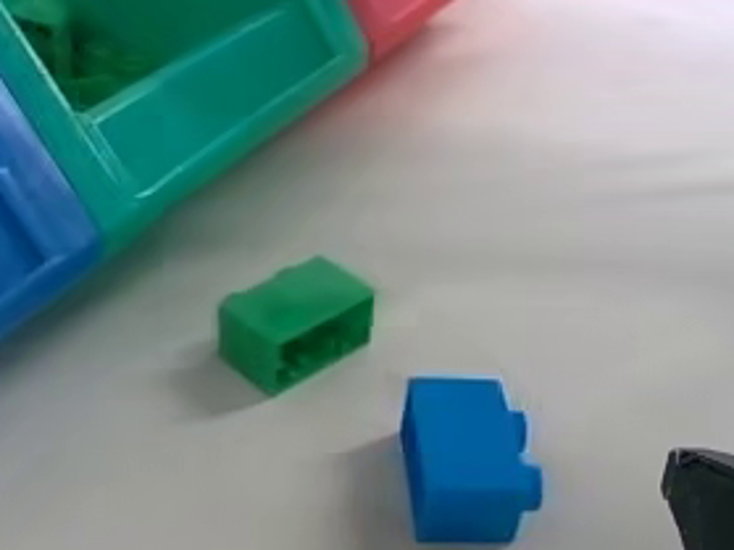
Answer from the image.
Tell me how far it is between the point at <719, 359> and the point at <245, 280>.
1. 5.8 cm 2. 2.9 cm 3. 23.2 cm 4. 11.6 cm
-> 4.
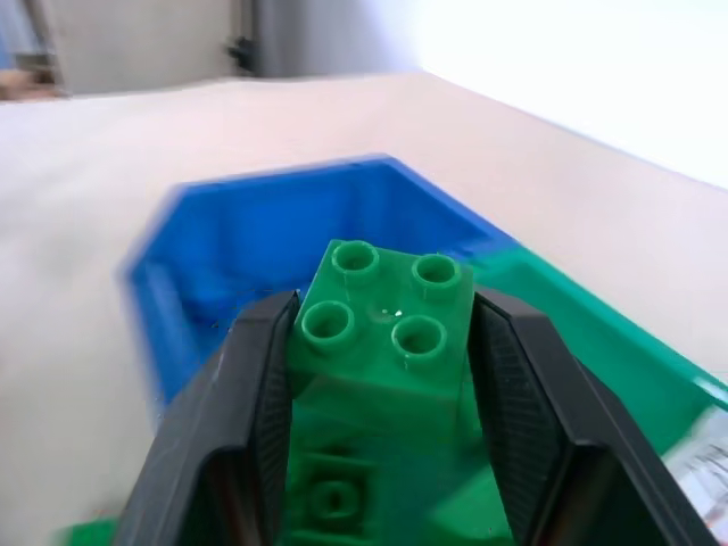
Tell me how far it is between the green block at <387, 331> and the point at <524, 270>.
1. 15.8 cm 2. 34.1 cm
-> 1.
